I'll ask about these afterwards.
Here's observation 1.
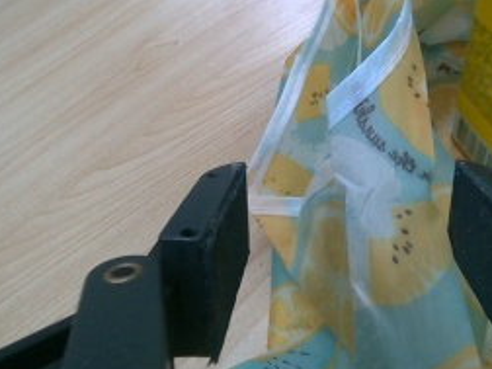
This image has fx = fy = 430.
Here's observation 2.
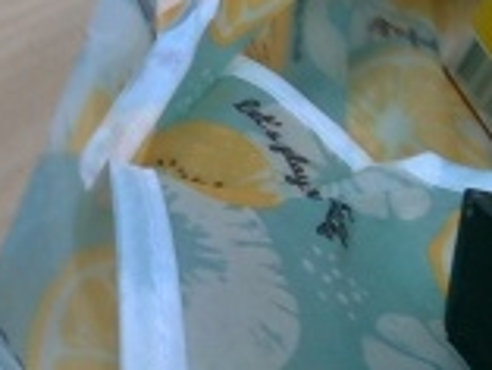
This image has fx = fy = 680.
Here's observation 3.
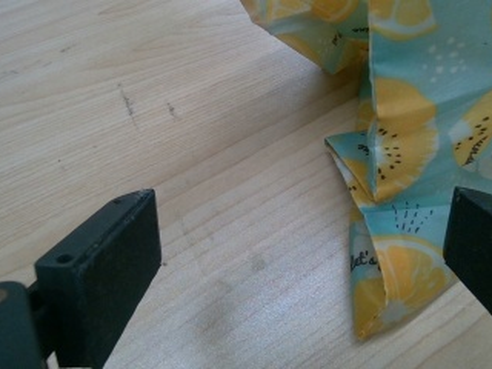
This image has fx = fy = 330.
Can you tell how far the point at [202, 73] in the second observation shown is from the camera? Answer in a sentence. The camera's distance to the point at [202, 73] in the second observation shown comes out to 13.0 centimetres.
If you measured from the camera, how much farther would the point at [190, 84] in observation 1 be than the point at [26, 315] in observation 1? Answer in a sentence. Relative to the camera, the point at [190, 84] in observation 1 is deeper than the point at [26, 315] in observation 1 by 4.9 centimetres.
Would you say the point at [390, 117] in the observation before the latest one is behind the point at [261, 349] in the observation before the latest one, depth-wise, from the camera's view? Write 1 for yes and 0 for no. 1
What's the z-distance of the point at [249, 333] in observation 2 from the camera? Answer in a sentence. From where the picture was taken, the point at [249, 333] in observation 2 is about 8.0 centimetres away.
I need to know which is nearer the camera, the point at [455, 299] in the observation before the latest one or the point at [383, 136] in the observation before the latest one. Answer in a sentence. Out of the point at [455, 299] in the observation before the latest one and the point at [383, 136] in the observation before the latest one, closest to the camera is the point at [455, 299] in the observation before the latest one.
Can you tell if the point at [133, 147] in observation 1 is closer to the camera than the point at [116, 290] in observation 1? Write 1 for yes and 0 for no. 0
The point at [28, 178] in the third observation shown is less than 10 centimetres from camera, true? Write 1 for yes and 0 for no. 0
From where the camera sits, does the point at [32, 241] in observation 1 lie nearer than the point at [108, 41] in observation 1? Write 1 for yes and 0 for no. 1
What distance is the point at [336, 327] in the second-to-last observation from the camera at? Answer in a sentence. Along the camera's viewing axis, the point at [336, 327] in the second-to-last observation is 8.7 centimetres out.
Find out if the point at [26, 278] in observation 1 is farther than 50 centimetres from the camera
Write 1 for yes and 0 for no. 0
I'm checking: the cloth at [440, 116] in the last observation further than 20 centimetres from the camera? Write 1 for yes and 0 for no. 0
